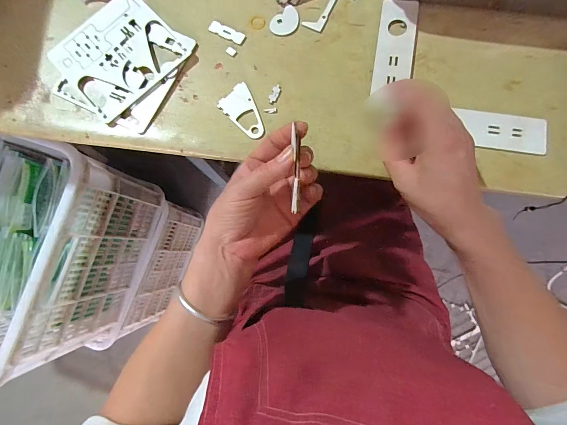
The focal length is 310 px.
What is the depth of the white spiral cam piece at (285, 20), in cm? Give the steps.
Endpoints: (273, 34), (297, 12)
True size ≈ 4.3 cm
Size in the image = √((297 - 273)² + (34 - 12)²) = 33 px
Distance = focal length × true size / size in the image = 310 × 4.3 / 33 = 40.4 cm
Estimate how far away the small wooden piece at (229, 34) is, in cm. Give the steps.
Endpoints: (209, 24), (244, 41)
True size ≈ 5.0 cm
Size in the image = √((244 - 209)² + (41 - 24)²) = 39 px
Distance = focal length × true size / size in the image = 310 × 5.0 / 39 = 39.7 cm
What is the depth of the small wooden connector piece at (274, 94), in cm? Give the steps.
Endpoints: (279, 84), (270, 104)
True size ≈ 2.6 cm
Size in the image = √((279 - 270)² + (104 - 84)²) = 22 px
Distance = focal length × true size / size in the image = 310 × 2.6 / 22 = 36.6 cm
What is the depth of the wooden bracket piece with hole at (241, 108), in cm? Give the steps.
Endpoints: (222, 97), (262, 137)
True size ≈ 7.0 cm
Size in the image = √((262 - 222)² + (137 - 97)²) = 57 px
Distance = focal length × true size / size in the image = 310 × 7.0 / 57 = 38.1 cm
